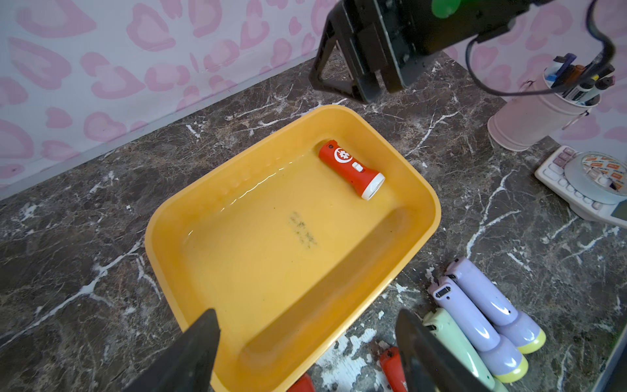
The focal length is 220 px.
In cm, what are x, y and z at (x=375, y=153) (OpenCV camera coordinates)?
(11.3, -6.4, 36.3)

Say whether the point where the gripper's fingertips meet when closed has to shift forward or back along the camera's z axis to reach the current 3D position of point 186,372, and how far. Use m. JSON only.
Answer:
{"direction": "back", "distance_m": 0.025}

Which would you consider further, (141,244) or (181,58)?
(181,58)

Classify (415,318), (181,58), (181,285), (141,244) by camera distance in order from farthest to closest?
(181,58), (141,244), (181,285), (415,318)

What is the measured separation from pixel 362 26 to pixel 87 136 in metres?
0.487

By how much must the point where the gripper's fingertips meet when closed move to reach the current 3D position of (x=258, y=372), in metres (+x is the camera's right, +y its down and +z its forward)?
(-0.059, 0.153, 0.173)

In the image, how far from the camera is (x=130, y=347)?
0.281 m

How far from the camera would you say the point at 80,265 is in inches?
12.33

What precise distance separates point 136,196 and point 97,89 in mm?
168

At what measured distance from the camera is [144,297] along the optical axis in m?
0.303

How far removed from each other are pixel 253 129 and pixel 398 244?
1.051 feet

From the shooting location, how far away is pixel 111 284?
307 millimetres

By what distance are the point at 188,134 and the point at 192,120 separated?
0.110 feet

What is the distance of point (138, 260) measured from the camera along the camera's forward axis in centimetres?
32.1

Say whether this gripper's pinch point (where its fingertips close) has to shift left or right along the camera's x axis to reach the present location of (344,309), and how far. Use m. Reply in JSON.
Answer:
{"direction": "right", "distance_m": 0.049}

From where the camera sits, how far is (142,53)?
0.350 meters

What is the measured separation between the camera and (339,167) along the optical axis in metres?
0.371

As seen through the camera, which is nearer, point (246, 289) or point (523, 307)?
point (246, 289)

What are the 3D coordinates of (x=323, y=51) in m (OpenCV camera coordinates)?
(0.014, -0.107, 0.176)

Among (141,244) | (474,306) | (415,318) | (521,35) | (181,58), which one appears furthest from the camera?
(521,35)

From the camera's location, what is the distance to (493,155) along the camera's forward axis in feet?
1.451

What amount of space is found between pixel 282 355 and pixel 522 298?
0.375 meters

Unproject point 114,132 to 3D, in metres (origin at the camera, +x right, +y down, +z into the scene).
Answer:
(-0.359, -0.108, 0.410)

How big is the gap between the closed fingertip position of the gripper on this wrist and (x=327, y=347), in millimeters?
174

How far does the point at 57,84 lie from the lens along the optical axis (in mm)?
316

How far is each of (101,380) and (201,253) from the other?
16.9 centimetres

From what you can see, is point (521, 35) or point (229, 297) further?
point (521, 35)
